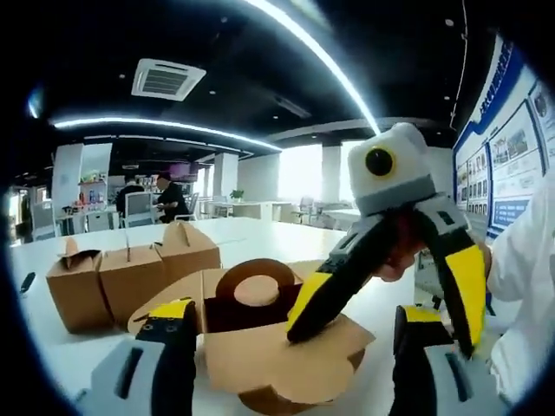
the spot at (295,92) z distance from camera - 2.56 m
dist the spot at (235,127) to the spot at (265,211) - 2.28 m
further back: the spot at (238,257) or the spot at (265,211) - the spot at (265,211)
